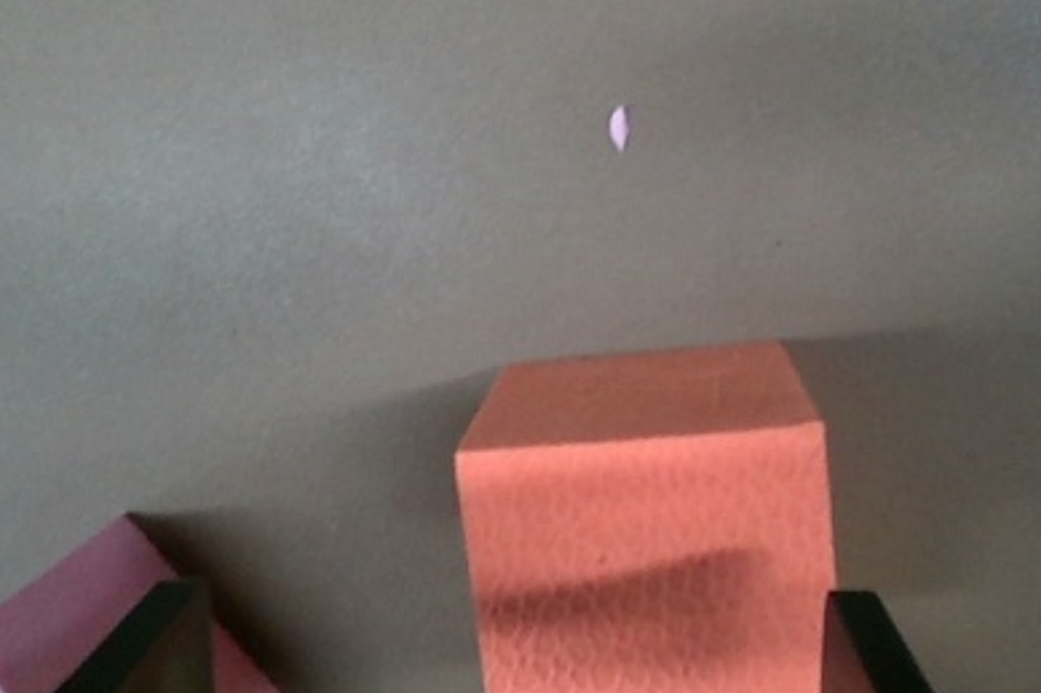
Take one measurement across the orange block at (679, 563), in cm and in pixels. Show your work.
Real span ≈ 5.9 cm
Edge pixels: (471, 582), (831, 550)
Span in the image = √((831 - 471)² + (582 - 550)²) = 361 px
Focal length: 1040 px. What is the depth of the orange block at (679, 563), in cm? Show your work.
Depth = focal length · real span / span in the image = 1040 · 5.9 / 361 = 17.0 cm
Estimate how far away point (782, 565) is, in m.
0.166
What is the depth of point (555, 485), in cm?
16.8
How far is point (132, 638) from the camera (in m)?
0.130
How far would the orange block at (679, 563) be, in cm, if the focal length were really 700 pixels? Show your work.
Depth = focal length · real span / span in the image = 700 · 5.9 / 361 = 11.4 cm
